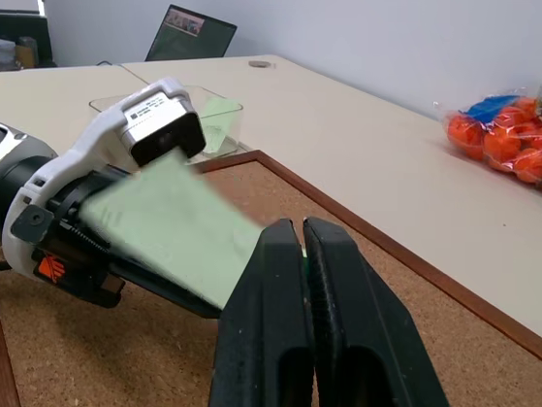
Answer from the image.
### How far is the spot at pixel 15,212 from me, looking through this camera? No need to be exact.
7 in

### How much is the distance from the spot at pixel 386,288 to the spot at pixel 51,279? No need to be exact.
6 in

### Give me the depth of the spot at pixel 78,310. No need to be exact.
9 in

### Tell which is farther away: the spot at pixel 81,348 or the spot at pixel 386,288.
the spot at pixel 81,348

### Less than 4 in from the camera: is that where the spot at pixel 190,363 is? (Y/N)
N

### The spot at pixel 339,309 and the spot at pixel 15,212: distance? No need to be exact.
7 in

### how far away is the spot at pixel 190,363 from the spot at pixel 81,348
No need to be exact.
2 in

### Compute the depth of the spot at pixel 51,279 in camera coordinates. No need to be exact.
7 in

